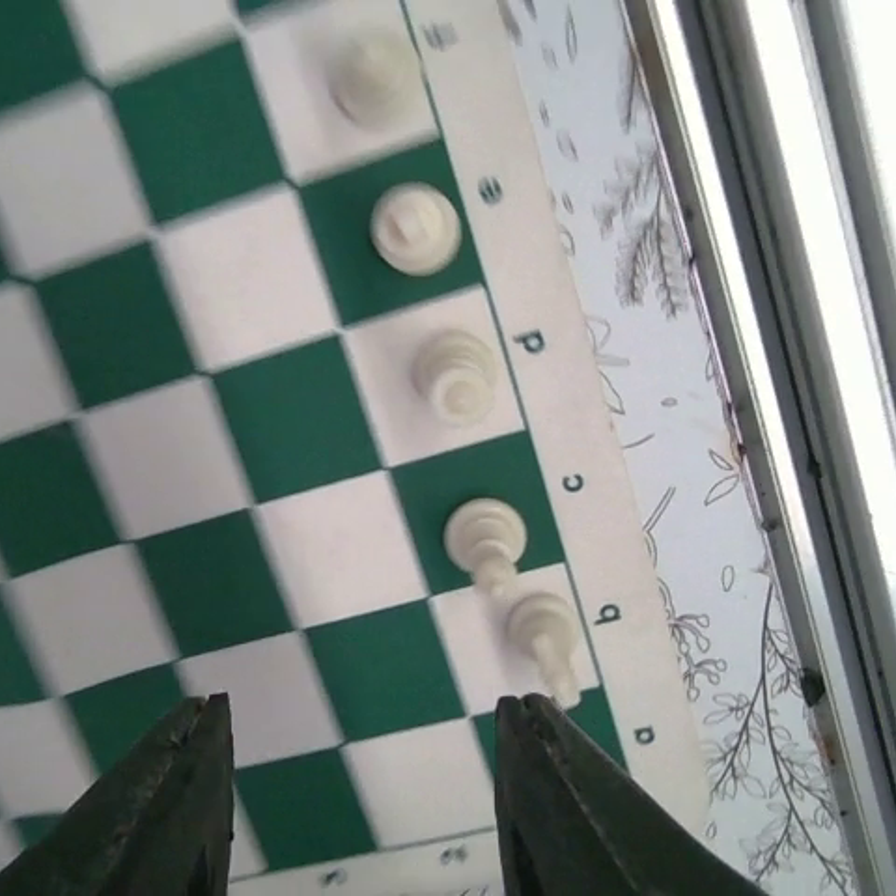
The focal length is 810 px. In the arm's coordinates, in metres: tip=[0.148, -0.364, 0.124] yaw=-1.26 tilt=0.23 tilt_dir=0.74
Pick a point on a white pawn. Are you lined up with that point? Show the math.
White pawn: pixel (417, 232)
Spot straight below the gripper: (405, 475)
Error right in the picture ≈ 0.004 m
Error up in the picture ≈ 0.061 m
Picture right, in the arm's axes = (cos(yaw), sin(yaw)) = (cos(-1.26), sin(-1.26)) = (0.306, -0.952)
Picture up, in the arm's axes = (-sin(yaw), cos(yaw)) = (0.952, 0.306)
Move = error right · picture right + error up · picture up = 0.004 · (0.306, -0.952) + 0.061 · (0.952, 0.306) = (0.059, 0.015) m
New position = tip + move = (0.148, -0.364) + (0.059, 0.015) = (0.207, -0.349) m
Length of the move = √(0.059² + 0.015²) = 0.061 m
Lined up (within 0.02 m)? 0.061 ≥ 0.02, so no
